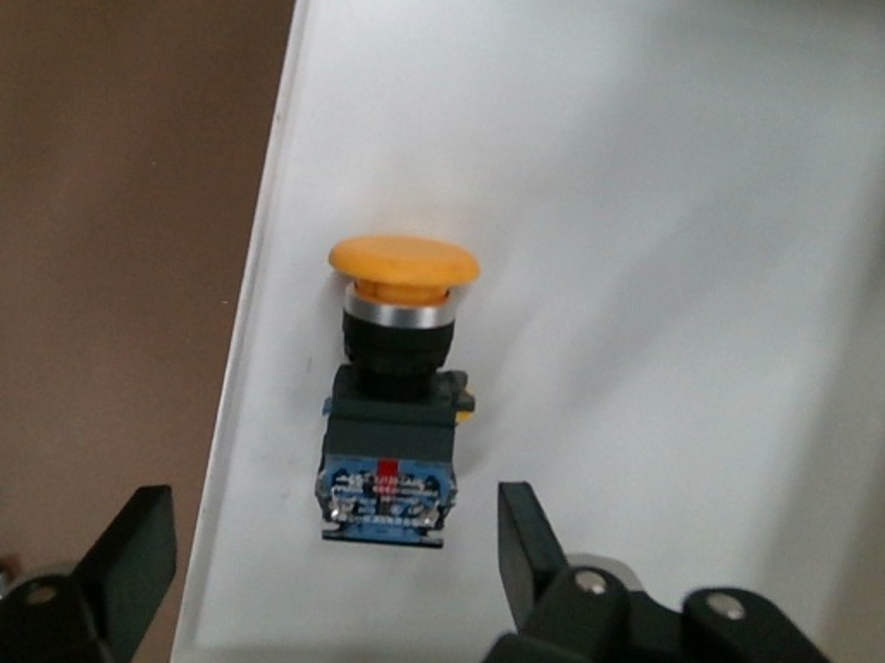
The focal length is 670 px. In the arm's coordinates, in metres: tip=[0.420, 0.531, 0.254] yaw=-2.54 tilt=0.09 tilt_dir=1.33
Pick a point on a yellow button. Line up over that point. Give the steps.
Yellow button: at (398, 381)
Going straight down, the gripper lands at: (347, 454)
Offset right in the picture ≈ 0.014 m
Offset up in the picture ≈ 0.018 m
Picture right, in the arm's axes = (cos(yaw), sin(yaw)) = (cos(-2.54), sin(-2.54)) = (-0.824, -0.566)
Picture up, in the arm's axes = (-sin(yaw), cos(yaw)) = (0.566, -0.824)
Move = offset right × picture right + offset up × picture up = 0.014 × (-0.824, -0.566) + 0.018 × (0.566, -0.824) = (-0.001, -0.023) m
Goal = tip + move = (0.420, 0.531) + (-0.001, -0.023) = (0.419, 0.508) m
Distance to move = √((-0.001)² + (-0.023)²) = 0.023 m
Lined up before the move (within 0.02 m)? 0.023 ≥ 0.02, so no
